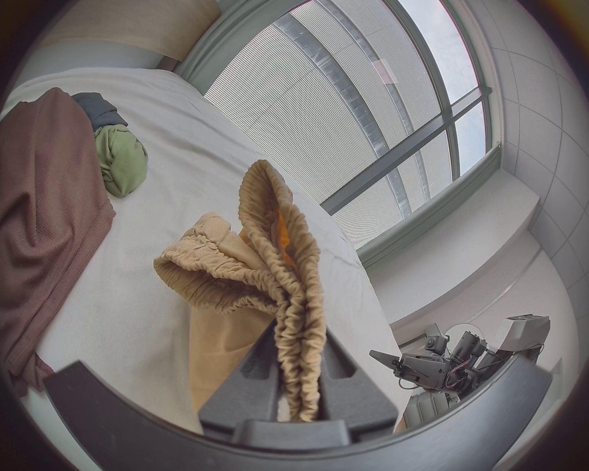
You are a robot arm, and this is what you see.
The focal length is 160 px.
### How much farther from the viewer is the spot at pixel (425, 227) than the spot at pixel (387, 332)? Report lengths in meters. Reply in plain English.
Looks like 0.84 meters.

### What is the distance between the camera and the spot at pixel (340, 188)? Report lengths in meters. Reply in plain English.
It's about 1.44 meters away.

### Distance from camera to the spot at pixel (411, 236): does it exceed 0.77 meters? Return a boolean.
true

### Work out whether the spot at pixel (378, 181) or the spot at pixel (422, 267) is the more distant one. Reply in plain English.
It would be the spot at pixel (422, 267).

